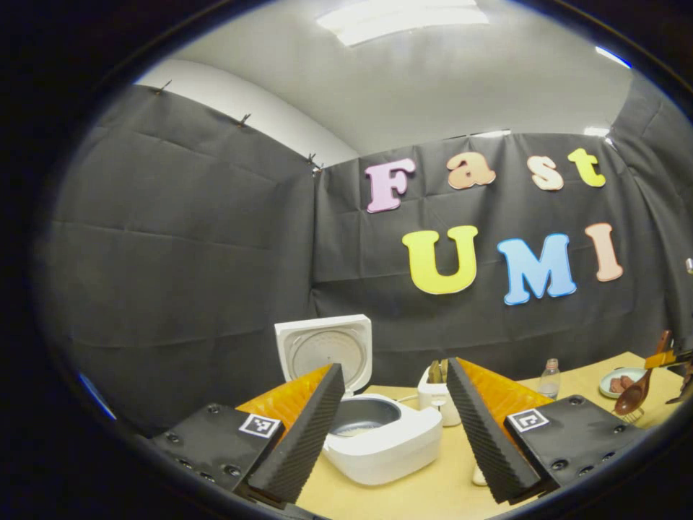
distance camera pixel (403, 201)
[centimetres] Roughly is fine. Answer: 112 centimetres.
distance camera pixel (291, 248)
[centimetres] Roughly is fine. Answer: 123 centimetres.
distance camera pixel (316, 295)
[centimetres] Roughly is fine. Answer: 122 centimetres.
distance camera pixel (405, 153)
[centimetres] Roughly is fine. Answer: 120 centimetres.
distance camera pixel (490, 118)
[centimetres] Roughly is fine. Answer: 176 centimetres.
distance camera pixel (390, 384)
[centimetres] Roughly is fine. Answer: 93 centimetres.
